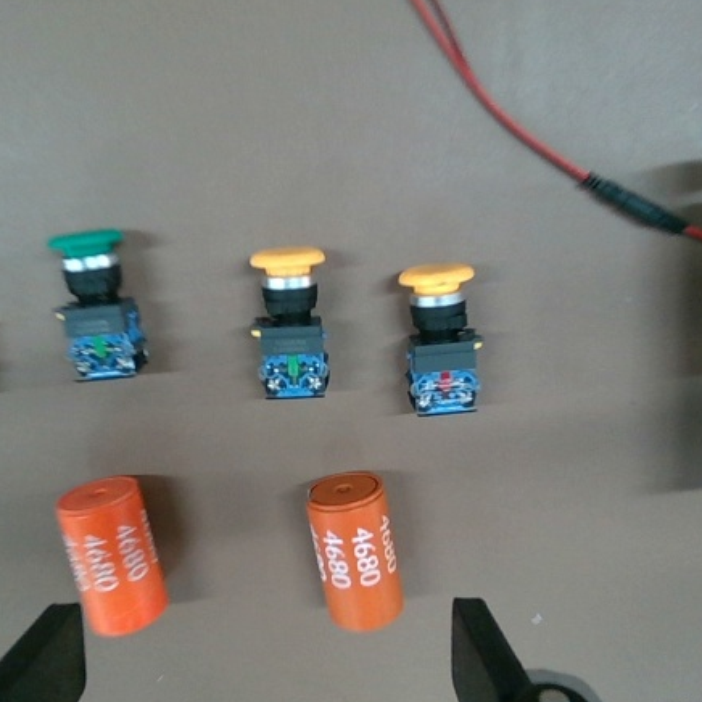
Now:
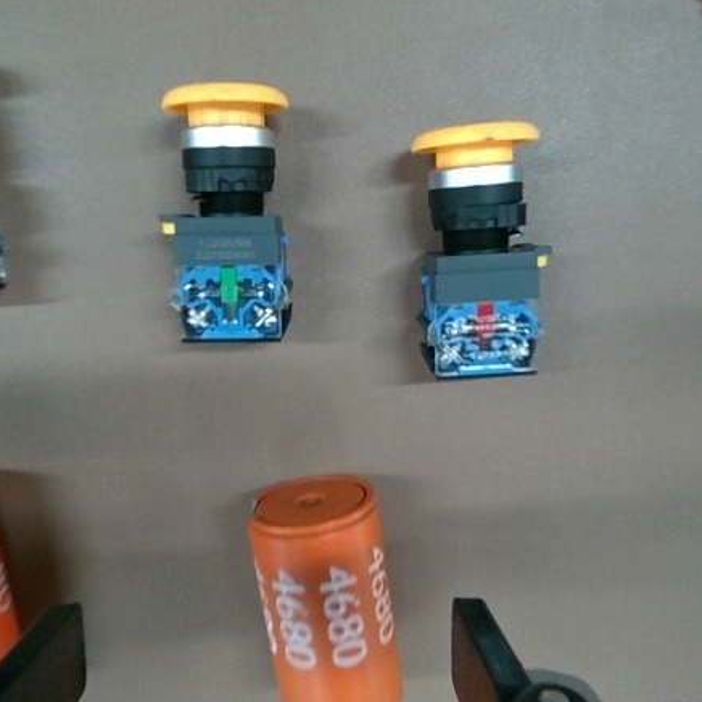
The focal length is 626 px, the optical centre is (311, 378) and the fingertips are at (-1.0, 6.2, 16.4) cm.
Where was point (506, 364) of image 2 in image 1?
[458, 406]
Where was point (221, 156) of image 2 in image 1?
[287, 295]
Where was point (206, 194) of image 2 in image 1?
[278, 315]
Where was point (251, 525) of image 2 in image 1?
[308, 504]
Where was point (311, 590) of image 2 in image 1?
[347, 541]
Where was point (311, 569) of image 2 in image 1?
[346, 529]
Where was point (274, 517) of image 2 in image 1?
[322, 500]
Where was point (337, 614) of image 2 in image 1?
[362, 555]
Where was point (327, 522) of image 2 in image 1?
[355, 502]
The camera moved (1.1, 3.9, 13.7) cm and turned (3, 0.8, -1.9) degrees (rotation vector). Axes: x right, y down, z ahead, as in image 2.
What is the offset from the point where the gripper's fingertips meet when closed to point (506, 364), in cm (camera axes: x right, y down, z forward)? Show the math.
Same point in image 1: (458, 406)
Lens distortion: small
With the camera's turn undone = (458, 406) rotated by (-3, -0.8, 1.9) degrees = (448, 444)
Disparity in y = 444 - 364 = 80 px
Pixels from centre = 444 - 378 = 66 px
Depth = (focal length * move down - pixels from centre * move ahead) / disparity = (626 * 3.9 - 66 * 13.7) / 80 = (2441.4 - 904.2) / 80 = 1537.2 / 80 = 19.2 cm
Right of the camera = (x - centre x) * depth / focal length = (506 - 311) * 19.2 / 626 = 6.0 cm
Down from the camera = (y - centre y) * depth / focal length = (364 - 378) * 19.2 / 626 = -0.4 cm
From the fingertips = (right, down, depth) - fingertips = (6.0, -0.4, 19.2) - (-1.0, 6.2, 16.4) = (7.0, -6.6, 2.8) cm
Between the fingers? no
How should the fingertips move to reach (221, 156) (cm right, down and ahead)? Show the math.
Same point in image 1: (287, 295)
Lens distortion: small
With the camera's turn undone = (287, 295) rotated by (-3, -0.8, 1.9) degrees = (281, 327)
Disparity in y = 327 - 156 = 171 px
Pixels from centre = 327 - 378 = -51 px
Depth = (focal length * move down - pixels from centre * move ahead) / disparity = (626 * 3.9 - (-51) * 13.7) / 171 = (2441.4 - (-698.7)) / 171 = 3140.1 / 171 = 18.4 cm
Right of the camera = (x - centre x) * depth / focal length = (221 - 311) * 18.4 / 626 = -2.6 cm
Down from the camera = (y - centre y) * depth / focal length = (156 - 378) * 18.4 / 626 = -6.5 cm
From the fingertips = (right, down, depth) - fingertips = (-2.6, -6.5, 18.4) - (-1.0, 6.2, 16.4) = (-1.6, -12.7, 2.0) cm
Between the fingers? no
